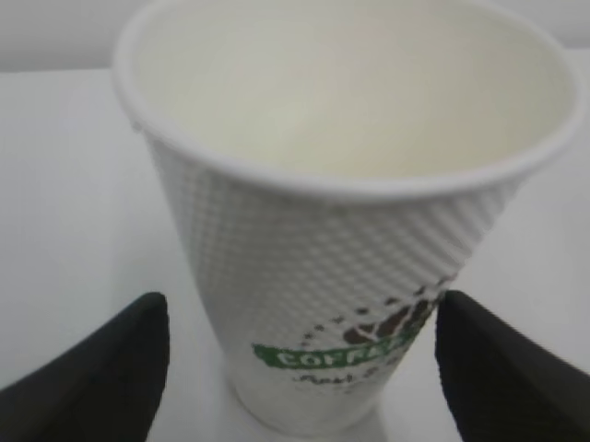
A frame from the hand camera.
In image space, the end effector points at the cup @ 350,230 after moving up.
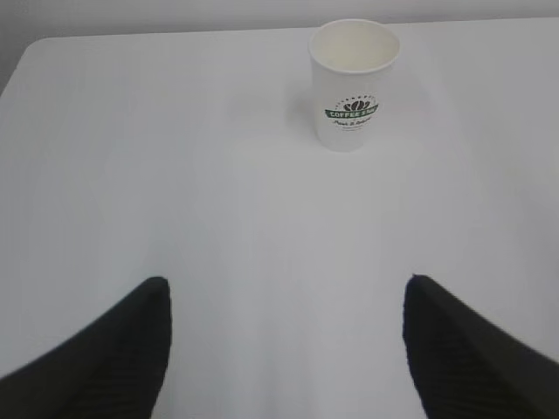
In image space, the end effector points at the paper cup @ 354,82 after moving up.
